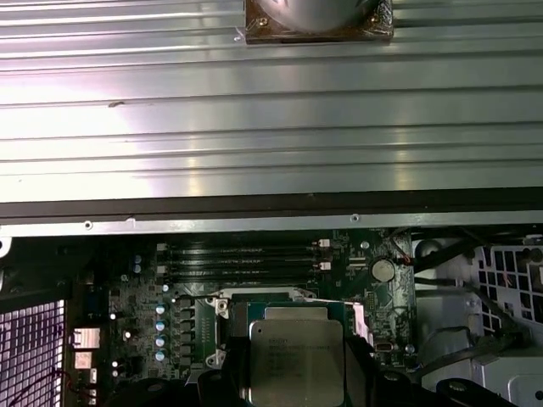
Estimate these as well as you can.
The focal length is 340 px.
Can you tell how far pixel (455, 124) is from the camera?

approx. 35.3 centimeters

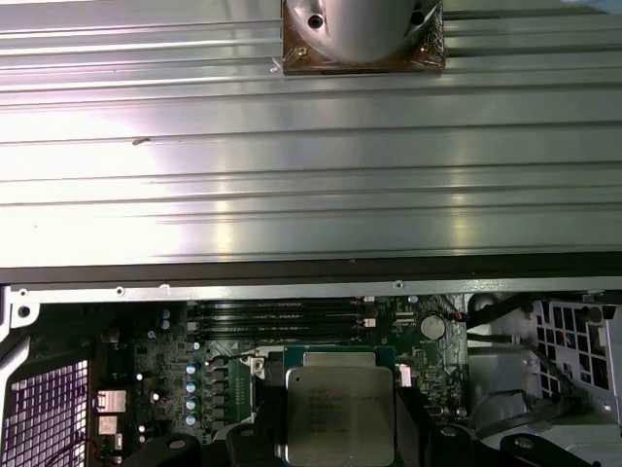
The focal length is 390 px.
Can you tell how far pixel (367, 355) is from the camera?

approx. 16.3 centimeters

